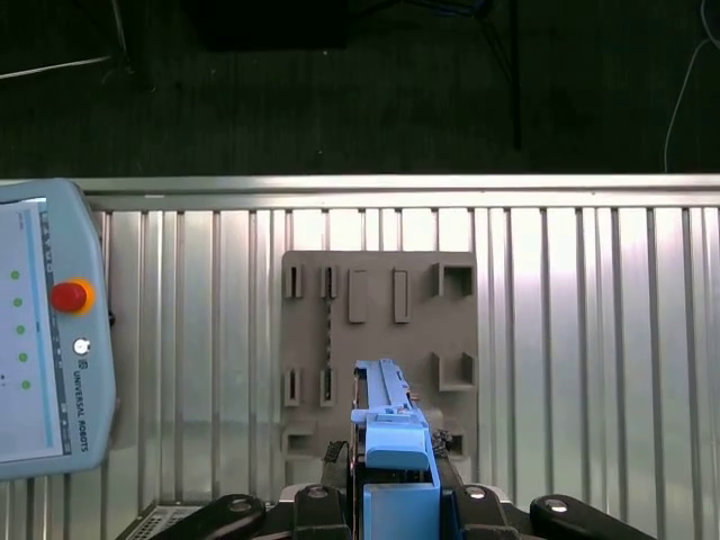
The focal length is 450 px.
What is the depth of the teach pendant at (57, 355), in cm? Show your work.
Real size ≈ 29.2 cm
Edge pixels: (57, 179), (57, 473)
Apparent size = 473 − 179 = 294 px
Depth = focal length × real size ÷ apparent size = 450 × 29.2 ÷ 294 = 44.7 cm
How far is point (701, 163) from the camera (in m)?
1.32
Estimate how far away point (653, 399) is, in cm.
47.6
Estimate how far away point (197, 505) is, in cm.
46.3
